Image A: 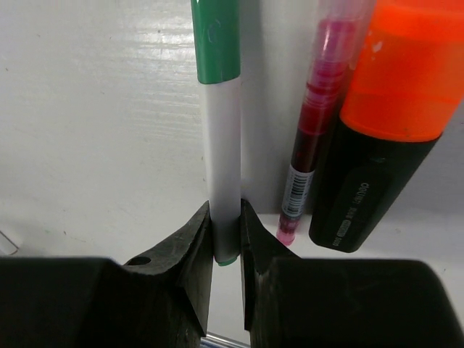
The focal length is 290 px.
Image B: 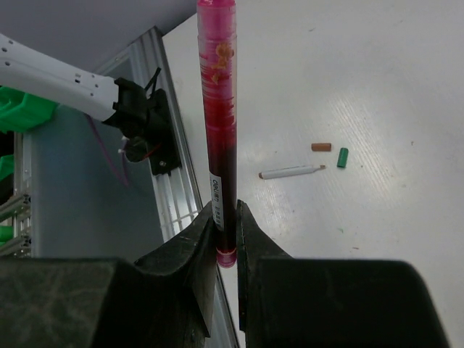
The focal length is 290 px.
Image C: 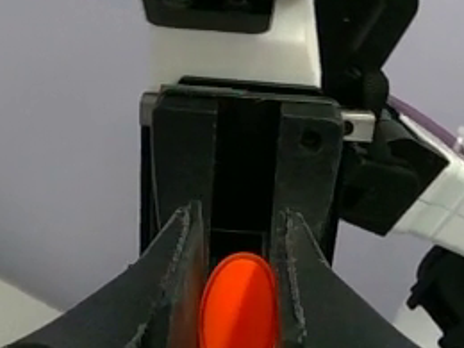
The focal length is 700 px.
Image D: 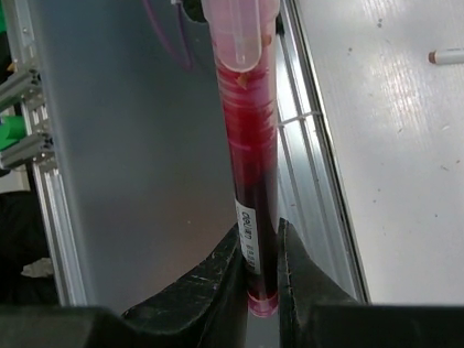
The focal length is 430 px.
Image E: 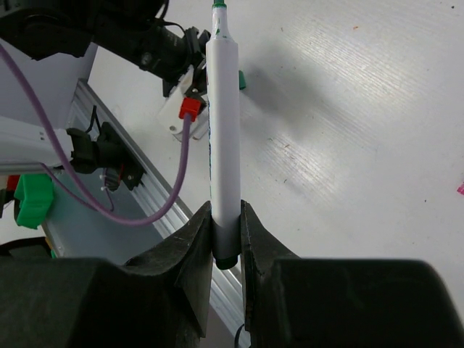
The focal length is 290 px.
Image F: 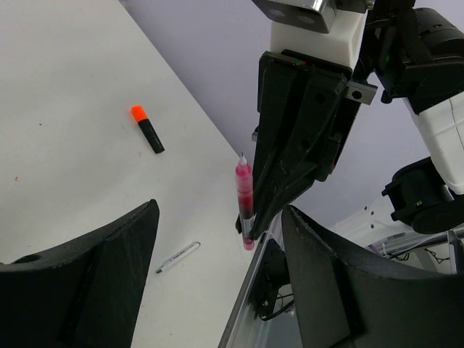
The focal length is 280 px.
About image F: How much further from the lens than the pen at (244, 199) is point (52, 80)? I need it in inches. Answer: 11.6 inches, approximately.
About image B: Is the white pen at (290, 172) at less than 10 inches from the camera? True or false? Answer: False.
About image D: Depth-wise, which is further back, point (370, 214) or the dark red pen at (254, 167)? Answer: Point (370, 214) is further.
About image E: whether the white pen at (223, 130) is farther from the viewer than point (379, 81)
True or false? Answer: False.
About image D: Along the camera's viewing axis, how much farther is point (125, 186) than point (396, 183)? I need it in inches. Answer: Point (125, 186) sits 10.3 inches further back.
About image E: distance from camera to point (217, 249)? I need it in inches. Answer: The camera is 4.9 inches from point (217, 249).
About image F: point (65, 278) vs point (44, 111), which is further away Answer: Point (44, 111) is farther.
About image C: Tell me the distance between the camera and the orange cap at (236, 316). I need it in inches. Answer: 5.2 inches from the camera.
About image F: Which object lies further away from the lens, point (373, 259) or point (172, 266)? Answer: That's point (172, 266).
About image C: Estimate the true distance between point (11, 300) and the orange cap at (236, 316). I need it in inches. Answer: 29.6 inches
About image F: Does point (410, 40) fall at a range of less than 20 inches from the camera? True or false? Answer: True.
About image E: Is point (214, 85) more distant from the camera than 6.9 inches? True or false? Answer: False.
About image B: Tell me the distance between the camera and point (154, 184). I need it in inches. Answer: It's 23.8 inches away.
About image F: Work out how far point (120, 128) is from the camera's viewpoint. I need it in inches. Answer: Point (120, 128) sits about 21.2 inches away.
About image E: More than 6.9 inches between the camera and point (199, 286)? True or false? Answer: False.
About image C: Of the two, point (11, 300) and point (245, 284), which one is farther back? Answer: Looks like point (11, 300).
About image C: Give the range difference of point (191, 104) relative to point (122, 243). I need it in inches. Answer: Looks like -25.8 inches.
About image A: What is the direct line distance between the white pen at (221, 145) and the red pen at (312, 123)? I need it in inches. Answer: Around 1.2 inches.
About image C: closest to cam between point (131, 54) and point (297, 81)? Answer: point (297, 81)
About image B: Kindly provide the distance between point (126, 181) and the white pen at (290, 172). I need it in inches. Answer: approx 14.8 inches
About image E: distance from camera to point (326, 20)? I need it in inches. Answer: 15.0 inches.
